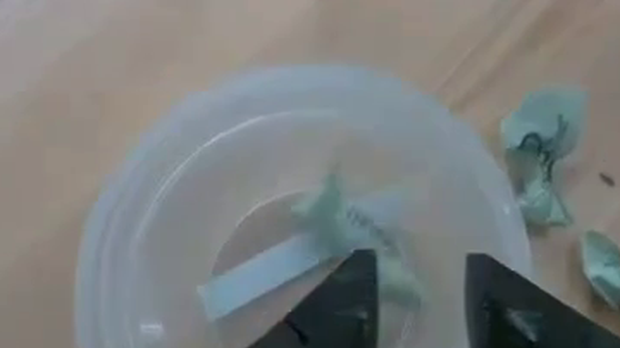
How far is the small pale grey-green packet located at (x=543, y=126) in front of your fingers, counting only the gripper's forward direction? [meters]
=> 0.100 m
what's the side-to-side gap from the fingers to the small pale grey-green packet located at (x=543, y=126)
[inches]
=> 1.9 in to the right
